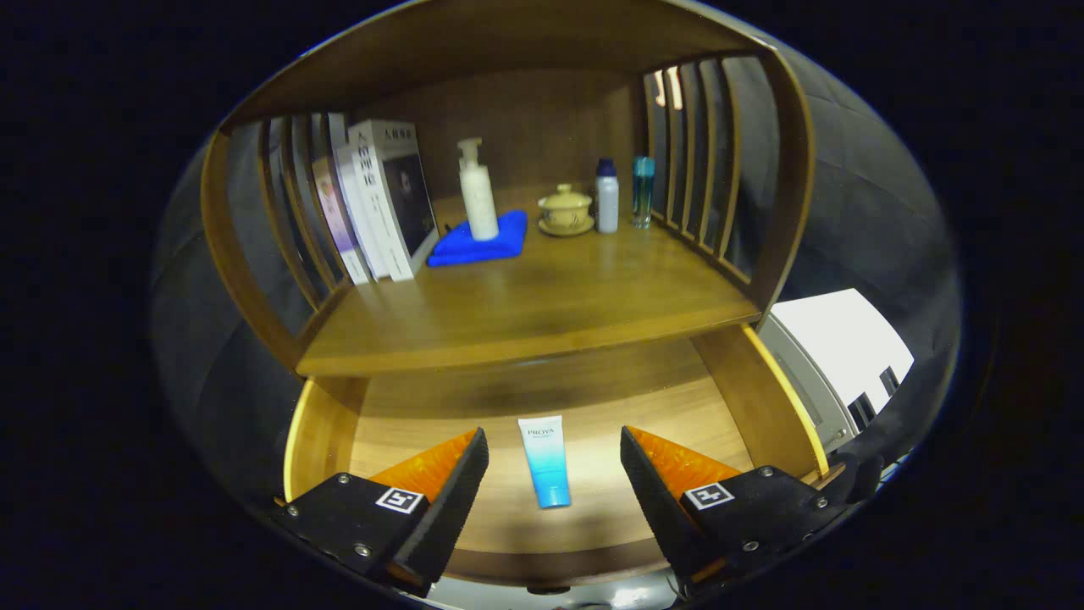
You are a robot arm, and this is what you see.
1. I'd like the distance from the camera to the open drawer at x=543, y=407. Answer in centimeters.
30.9 centimeters, roughly.
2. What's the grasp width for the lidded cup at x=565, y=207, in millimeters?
roughly 73 millimeters
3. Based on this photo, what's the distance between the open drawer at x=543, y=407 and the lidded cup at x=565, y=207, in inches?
Around 12.2 inches.
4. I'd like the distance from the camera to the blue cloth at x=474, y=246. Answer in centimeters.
I'd estimate 37.2 centimeters.
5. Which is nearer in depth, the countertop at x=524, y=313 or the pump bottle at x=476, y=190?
Pretty sure it's the countertop.
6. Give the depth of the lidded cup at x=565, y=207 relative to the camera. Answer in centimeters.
37.1 centimeters or so.
